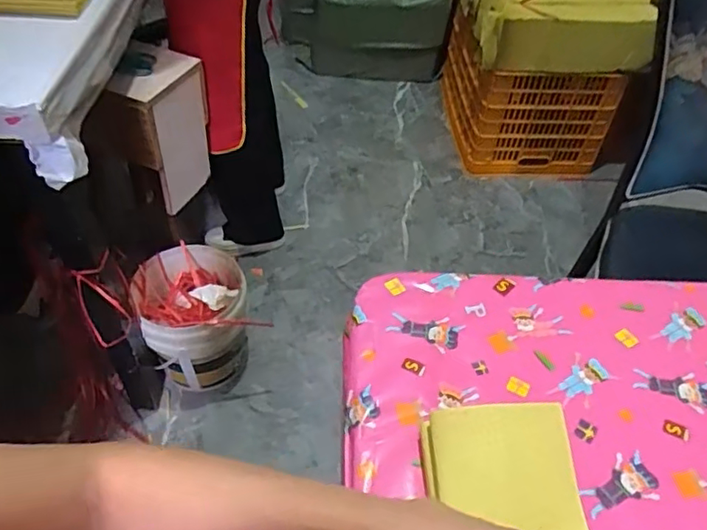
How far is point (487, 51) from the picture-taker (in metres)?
1.63

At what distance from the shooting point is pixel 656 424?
55.5 centimetres

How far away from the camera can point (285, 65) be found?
2.23 m

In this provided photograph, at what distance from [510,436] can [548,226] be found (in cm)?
146.1

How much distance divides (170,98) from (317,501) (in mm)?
1072

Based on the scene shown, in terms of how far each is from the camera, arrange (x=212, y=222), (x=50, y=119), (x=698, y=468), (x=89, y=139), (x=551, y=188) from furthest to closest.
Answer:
(x=551, y=188) > (x=212, y=222) > (x=89, y=139) > (x=50, y=119) > (x=698, y=468)

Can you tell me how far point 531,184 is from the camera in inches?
75.11

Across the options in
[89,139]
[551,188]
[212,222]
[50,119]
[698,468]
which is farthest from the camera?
[551,188]

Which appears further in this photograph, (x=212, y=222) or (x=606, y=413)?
(x=212, y=222)

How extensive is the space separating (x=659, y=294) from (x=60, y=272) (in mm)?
1092

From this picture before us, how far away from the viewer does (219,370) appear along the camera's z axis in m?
1.32

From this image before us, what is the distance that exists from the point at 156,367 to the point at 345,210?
0.83 metres

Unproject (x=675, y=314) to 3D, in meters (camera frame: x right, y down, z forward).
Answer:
(0.360, 0.055, 0.640)

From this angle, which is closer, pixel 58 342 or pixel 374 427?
pixel 374 427

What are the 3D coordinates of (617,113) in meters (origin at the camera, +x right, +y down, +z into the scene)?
(0.800, -0.460, 1.733)

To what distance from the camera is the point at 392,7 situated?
2003 millimetres

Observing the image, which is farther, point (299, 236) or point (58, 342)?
point (299, 236)

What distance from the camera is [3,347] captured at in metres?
1.21

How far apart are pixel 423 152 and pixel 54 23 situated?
1345 mm

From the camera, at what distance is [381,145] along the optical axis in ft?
6.64

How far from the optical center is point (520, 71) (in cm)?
166.1

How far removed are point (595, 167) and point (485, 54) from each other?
1.799 ft

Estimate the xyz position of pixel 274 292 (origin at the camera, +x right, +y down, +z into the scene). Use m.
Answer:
(-0.218, 0.076, 1.569)
